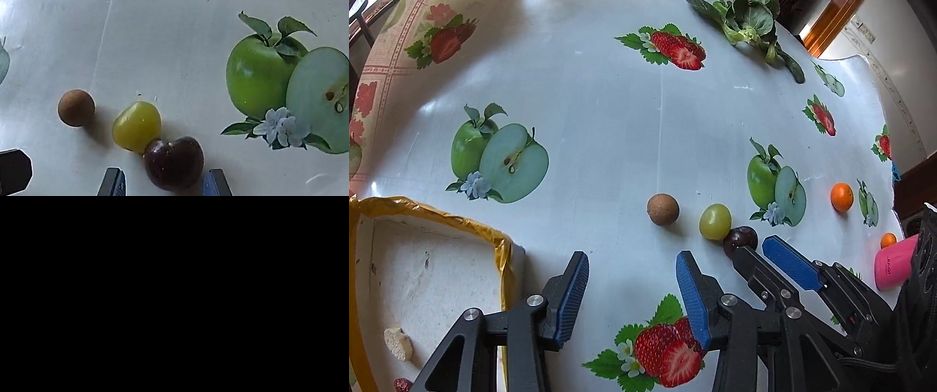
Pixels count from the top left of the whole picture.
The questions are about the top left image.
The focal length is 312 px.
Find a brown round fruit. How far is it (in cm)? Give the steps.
Location: (76, 107)
Edges: (76, 89), (76, 127)
Span in pixels = 127 - 89 = 38 px
Actual span ~ 2.1 cm
Distance = focal length * actual span / span in pixels = 312 * 2.1 / 38 = 17.2 cm
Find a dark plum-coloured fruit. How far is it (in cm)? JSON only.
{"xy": [173, 162], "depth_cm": 13.6}
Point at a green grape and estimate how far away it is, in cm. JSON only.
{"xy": [137, 126], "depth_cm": 15.2}
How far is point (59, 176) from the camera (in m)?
0.168
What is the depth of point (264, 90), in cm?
15.9
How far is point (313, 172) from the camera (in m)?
0.135
